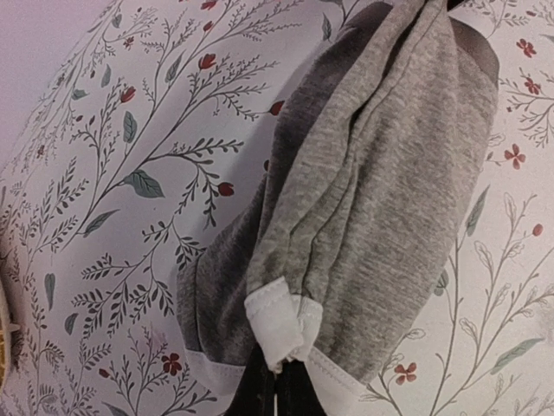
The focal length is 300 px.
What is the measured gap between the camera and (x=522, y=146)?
4.89 inches

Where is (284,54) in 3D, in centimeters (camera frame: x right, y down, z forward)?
(0.6, -9.9, 17.8)

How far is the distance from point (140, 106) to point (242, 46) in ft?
0.29

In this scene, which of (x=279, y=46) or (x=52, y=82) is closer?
(x=279, y=46)

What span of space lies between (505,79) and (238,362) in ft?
0.73

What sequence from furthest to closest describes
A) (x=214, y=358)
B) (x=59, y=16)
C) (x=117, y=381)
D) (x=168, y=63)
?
(x=59, y=16) → (x=168, y=63) → (x=117, y=381) → (x=214, y=358)

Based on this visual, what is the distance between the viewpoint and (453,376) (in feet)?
0.36

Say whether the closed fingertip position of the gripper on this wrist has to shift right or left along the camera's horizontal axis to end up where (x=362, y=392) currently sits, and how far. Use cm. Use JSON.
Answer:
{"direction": "right", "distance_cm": 4.2}

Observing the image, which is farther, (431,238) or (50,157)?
(50,157)

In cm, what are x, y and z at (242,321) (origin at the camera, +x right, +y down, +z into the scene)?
(-1.4, 5.3, 12.6)

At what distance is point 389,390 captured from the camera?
0.383 ft

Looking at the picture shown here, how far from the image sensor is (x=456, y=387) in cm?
10.7

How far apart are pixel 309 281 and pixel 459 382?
0.10 meters

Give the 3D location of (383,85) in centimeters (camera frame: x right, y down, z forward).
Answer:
(4.3, -4.7, 10.5)

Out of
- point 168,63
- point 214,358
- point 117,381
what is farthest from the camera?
point 168,63

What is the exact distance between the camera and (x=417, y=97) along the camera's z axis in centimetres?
10.8

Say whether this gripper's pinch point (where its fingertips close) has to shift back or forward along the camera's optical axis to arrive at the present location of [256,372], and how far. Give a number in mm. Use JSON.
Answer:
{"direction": "back", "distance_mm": 22}

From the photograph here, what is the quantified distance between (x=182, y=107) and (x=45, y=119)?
7.83 inches

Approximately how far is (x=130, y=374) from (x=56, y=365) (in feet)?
0.30

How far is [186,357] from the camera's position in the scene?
144 mm

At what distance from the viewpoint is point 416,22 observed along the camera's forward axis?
0.10 metres

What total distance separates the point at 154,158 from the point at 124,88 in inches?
3.40

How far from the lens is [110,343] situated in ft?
0.53

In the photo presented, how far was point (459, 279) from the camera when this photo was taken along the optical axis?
121mm

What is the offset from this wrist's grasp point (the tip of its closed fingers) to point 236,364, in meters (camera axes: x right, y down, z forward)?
(-0.018, 0.023, 0.030)

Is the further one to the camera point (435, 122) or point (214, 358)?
point (214, 358)

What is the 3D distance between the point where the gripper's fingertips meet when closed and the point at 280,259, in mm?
34
